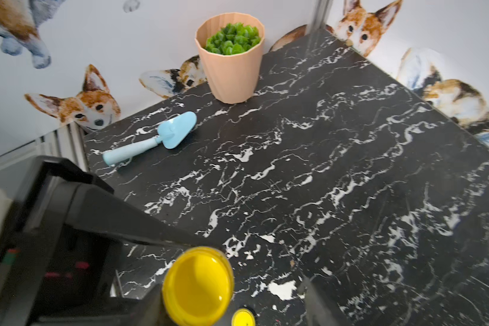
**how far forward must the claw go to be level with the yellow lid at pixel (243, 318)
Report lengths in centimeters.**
11.1 cm

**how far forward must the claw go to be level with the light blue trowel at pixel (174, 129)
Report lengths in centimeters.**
36.3 cm

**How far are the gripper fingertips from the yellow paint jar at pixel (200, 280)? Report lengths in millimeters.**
20 mm

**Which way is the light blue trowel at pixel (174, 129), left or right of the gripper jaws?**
Left

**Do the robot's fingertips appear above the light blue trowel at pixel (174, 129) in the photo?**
No

